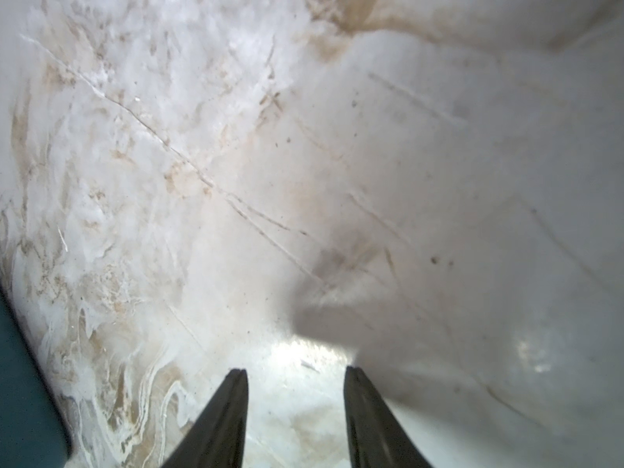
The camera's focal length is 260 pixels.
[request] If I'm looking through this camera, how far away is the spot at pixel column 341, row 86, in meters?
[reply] About 0.083 meters.
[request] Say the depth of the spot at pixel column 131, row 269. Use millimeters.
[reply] About 143 millimeters.
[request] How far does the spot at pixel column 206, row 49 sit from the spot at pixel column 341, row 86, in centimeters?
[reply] About 5.8 centimeters.
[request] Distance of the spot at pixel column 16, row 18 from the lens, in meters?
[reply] About 0.146 meters.
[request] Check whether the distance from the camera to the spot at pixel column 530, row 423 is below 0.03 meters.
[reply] No.
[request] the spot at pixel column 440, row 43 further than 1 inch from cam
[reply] Yes.
